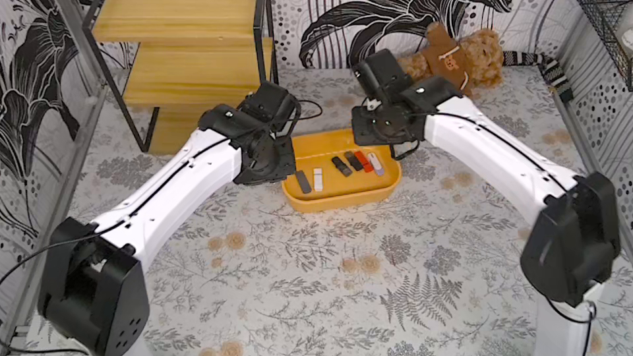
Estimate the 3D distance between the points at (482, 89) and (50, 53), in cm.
100.1
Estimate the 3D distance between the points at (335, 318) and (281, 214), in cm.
22.9
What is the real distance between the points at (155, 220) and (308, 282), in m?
0.477
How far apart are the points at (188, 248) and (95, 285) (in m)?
0.509
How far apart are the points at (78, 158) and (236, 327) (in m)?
0.569
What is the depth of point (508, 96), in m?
1.183
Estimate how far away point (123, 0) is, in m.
0.910
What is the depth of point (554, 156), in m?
1.071
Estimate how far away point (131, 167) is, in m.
1.059
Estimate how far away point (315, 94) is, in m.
1.189
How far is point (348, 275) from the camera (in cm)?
90.0
